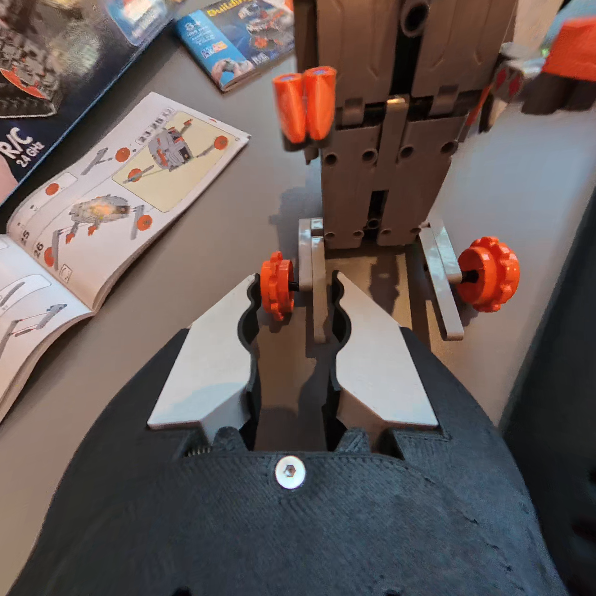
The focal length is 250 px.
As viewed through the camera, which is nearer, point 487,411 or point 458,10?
point 458,10

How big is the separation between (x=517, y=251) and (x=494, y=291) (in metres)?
0.055

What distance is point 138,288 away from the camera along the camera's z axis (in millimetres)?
183

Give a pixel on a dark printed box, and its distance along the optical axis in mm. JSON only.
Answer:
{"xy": [48, 64], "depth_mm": 192}

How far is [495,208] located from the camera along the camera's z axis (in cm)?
16.7

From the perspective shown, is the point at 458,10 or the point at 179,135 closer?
the point at 458,10

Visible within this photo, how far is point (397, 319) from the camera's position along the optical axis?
154 millimetres

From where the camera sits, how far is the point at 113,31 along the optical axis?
21.3cm

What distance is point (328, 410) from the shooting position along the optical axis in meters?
0.142

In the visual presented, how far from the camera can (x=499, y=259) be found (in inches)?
4.83

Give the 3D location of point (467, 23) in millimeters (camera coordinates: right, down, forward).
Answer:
(49, -80, 73)

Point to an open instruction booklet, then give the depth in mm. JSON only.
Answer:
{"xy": [129, 200], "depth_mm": 202}

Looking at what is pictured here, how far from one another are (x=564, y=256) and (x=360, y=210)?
0.437ft

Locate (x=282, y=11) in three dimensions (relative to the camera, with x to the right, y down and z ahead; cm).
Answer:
(-1.5, -29.2, 25.5)

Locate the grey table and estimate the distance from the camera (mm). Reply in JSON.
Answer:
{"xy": [155, 307], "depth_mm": 176}

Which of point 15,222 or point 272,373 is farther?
point 15,222

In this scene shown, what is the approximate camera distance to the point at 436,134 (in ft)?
0.318

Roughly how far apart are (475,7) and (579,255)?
5.80 inches

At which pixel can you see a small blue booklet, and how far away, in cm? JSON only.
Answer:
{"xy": [232, 45], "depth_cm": 24.5}

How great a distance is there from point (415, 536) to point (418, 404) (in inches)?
1.18

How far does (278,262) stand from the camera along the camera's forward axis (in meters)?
0.144
